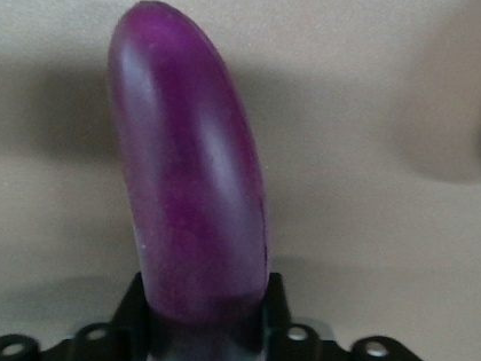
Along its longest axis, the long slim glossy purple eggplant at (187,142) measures 0.09 metres.
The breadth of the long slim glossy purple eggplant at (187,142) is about 0.03 metres.
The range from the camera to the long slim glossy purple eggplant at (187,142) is 0.11 metres.
